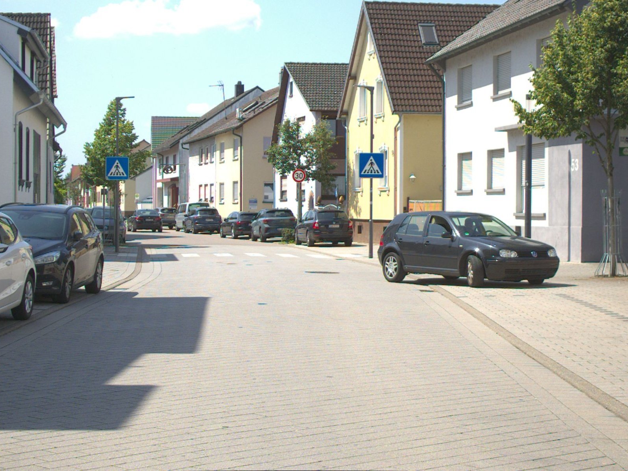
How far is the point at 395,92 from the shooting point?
54.1m

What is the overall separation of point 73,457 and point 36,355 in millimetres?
5956

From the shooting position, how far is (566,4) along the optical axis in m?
35.5

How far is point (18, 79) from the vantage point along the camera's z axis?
3685 centimetres

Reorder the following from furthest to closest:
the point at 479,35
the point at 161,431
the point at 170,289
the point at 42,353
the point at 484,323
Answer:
the point at 479,35 → the point at 170,289 → the point at 484,323 → the point at 42,353 → the point at 161,431

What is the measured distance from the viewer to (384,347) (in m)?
14.9

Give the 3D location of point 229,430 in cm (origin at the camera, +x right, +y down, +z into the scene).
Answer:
(-58, 131, 912)

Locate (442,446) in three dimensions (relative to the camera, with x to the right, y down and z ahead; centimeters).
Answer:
(83, 136, 878)

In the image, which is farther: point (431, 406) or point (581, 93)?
point (581, 93)

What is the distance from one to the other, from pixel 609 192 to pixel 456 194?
13.3 m

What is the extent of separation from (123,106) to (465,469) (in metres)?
45.4

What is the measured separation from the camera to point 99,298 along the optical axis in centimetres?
2200

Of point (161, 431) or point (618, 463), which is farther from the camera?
point (161, 431)

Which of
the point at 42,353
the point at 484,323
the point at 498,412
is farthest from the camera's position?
the point at 484,323

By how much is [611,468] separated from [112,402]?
4.12m

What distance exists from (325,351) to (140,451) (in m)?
6.27

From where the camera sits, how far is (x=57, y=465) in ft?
26.1

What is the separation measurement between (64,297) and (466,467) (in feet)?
42.4

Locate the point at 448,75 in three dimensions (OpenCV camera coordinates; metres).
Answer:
(4.74, -5.62, 47.47)

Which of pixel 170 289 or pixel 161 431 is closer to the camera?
pixel 161 431

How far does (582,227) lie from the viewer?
3543 centimetres

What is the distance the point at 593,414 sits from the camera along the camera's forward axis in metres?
10.4

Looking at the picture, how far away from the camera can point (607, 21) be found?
91.7ft
